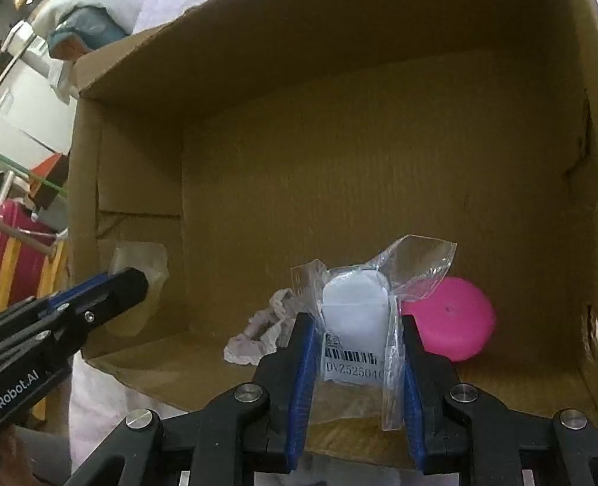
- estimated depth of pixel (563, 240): 14.4 centimetres
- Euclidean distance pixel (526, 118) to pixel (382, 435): 16.7 centimetres
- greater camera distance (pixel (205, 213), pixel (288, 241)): pixel (205, 213)
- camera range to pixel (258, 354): 20.2 centimetres
